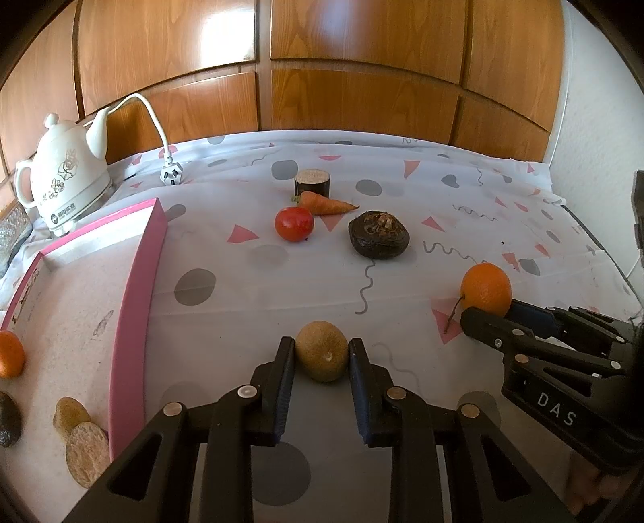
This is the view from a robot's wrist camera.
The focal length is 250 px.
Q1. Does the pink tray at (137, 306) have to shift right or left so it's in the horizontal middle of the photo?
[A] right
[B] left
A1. A

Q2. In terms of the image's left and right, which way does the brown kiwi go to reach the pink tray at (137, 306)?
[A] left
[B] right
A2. A

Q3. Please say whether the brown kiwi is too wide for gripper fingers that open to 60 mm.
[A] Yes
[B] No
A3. B

